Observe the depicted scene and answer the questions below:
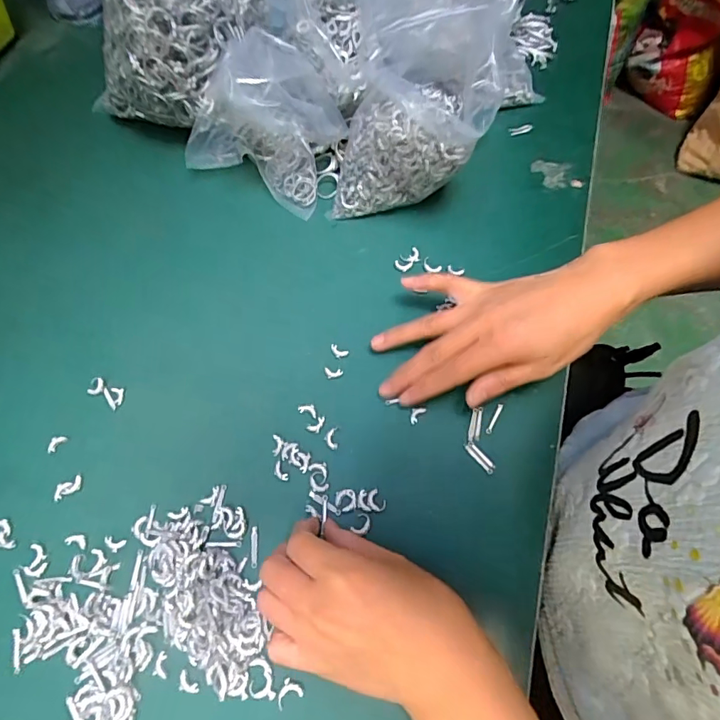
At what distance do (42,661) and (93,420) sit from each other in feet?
0.48

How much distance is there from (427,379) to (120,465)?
21.8 centimetres

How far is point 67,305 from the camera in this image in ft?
1.21

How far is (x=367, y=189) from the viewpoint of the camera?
378 millimetres

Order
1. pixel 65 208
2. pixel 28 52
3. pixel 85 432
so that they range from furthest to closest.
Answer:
pixel 28 52 → pixel 65 208 → pixel 85 432

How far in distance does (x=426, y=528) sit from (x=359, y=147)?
0.29m

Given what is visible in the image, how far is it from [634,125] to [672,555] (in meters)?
1.61

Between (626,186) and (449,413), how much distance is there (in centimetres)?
137.9

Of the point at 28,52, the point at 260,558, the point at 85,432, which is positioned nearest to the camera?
the point at 260,558

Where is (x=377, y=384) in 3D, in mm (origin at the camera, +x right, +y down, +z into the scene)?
(13, 18, 341)

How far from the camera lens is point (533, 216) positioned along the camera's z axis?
0.40 m

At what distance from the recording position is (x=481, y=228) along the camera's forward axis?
1.291 feet

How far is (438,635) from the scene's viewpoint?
224mm

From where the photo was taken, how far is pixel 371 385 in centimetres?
34.2

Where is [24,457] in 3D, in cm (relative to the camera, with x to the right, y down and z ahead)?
(-23.0, 6.7, 32.3)

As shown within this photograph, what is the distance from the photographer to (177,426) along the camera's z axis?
333 mm

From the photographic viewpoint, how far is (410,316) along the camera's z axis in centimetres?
36.7

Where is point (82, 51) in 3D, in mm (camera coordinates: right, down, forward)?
(-304, -338, 516)

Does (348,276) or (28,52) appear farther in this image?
(28,52)

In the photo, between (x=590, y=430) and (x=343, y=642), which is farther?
(x=590, y=430)

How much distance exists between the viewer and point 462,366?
31.0 cm

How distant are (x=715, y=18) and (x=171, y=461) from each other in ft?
5.56

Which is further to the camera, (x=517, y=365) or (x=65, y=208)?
(x=65, y=208)
